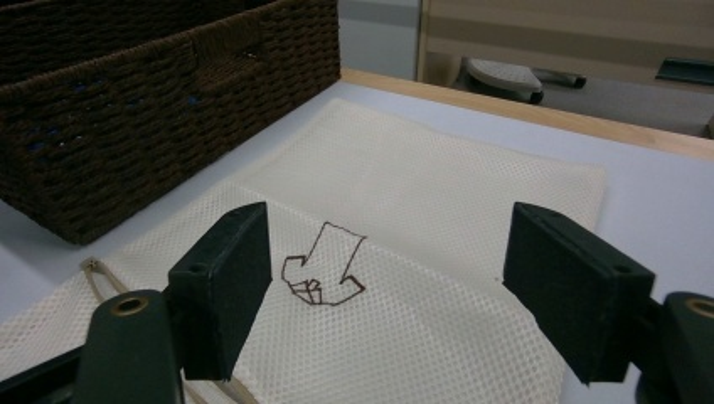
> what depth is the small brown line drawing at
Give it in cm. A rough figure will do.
24 centimetres
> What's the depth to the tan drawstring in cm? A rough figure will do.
25 centimetres
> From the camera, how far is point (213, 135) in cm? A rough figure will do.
35 centimetres
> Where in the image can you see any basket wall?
(154, 93)
